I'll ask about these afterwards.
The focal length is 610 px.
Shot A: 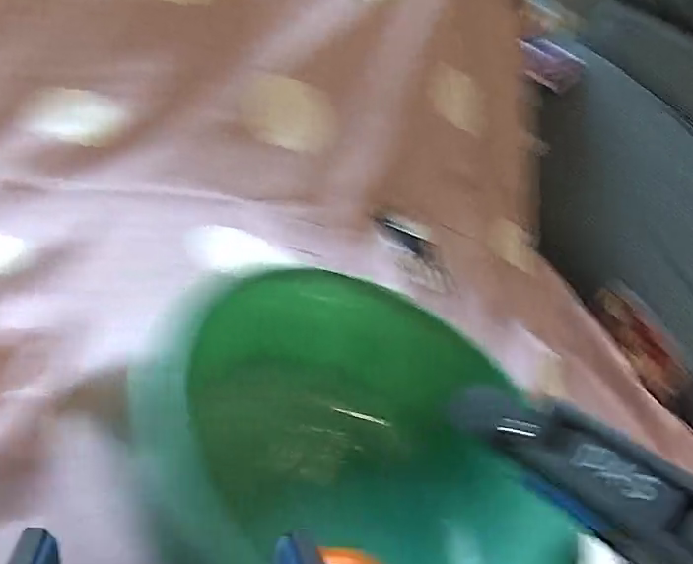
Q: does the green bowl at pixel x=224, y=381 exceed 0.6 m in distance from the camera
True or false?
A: false
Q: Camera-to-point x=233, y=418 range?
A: 0.269 m, roughly.
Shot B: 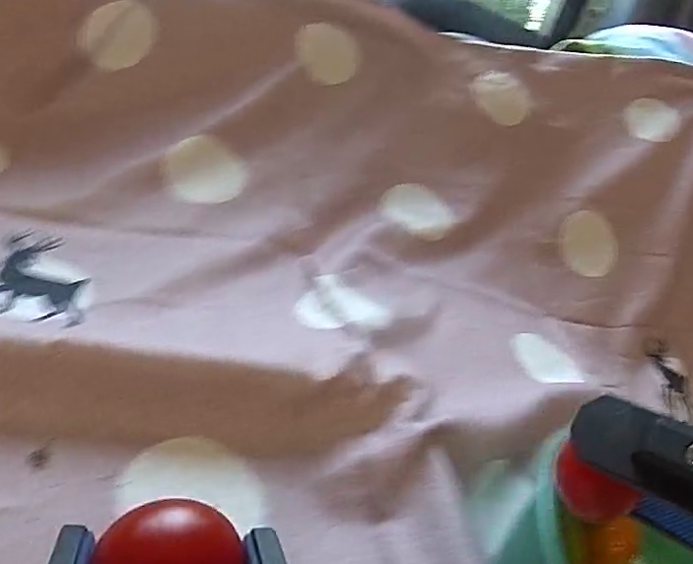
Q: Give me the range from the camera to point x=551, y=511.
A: Estimated at 0.223 m.
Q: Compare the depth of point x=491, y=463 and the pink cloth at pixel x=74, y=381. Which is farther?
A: That's point x=491, y=463.
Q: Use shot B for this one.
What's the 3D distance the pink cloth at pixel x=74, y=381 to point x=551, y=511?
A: Approximately 0.222 m.
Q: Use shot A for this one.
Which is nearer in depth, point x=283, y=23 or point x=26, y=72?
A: Point x=26, y=72, by the look of it.
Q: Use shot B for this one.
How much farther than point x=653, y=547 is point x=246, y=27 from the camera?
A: The gap is 0.221 m.
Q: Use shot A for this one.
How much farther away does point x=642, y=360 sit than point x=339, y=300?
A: Close to 0.306 m.
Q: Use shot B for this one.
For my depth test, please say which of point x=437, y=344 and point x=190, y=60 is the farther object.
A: Point x=190, y=60 sits farther back.
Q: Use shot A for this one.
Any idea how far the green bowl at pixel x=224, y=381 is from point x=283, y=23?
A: That's roughly 0.420 m.
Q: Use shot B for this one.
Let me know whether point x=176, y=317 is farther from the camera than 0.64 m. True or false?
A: false
